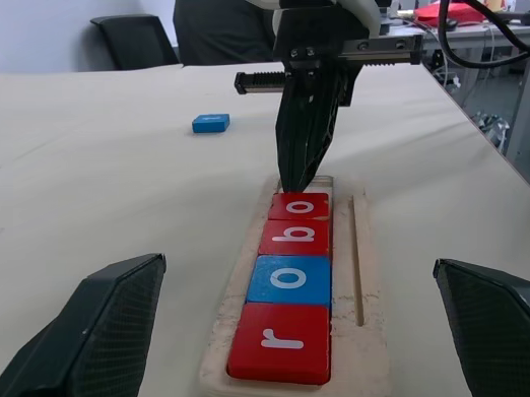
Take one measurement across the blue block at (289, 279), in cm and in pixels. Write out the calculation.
Real size ≈ 3.0 cm
Endpoints: (251, 278), (330, 281)
Size in pixels = √((330 - 251)² + (281 - 278)²) = 79 px
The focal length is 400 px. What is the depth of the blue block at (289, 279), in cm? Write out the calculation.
Depth = focal length × real size / size in pixels = 400 × 3.0 / 79 = 15.2 cm
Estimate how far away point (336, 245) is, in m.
0.183
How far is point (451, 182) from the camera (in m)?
0.257
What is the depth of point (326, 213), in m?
0.196
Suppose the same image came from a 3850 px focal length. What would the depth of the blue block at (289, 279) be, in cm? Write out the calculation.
Depth = focal length × real size / size in pixels = 3850 × 3.0 / 79 = 146.2 cm
